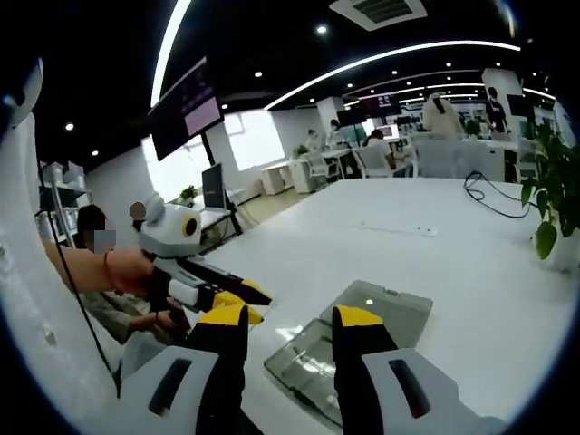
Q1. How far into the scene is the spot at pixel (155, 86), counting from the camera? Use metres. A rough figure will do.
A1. It's about 1.64 m away.

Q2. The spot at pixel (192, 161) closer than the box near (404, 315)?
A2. No.

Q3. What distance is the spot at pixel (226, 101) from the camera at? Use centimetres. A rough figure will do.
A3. 415 cm, roughly.

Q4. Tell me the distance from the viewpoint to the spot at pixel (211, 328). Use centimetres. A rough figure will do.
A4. Maybe 8 cm.

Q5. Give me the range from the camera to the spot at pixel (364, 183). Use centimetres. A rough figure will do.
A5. Approximately 106 cm.

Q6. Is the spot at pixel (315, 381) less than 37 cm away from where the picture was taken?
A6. Yes.

